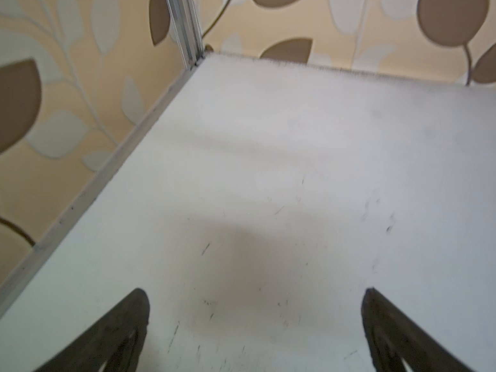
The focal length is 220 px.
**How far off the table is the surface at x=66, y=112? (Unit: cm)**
4.5 cm

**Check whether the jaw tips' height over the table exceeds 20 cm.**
Nope

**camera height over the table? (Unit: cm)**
20.8 cm

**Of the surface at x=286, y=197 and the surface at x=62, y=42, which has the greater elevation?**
The surface at x=62, y=42

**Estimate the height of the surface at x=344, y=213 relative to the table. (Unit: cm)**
0.0 cm

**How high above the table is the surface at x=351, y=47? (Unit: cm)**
2.3 cm

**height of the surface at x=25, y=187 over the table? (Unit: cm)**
1.9 cm

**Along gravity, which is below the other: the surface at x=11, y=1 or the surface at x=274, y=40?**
The surface at x=274, y=40

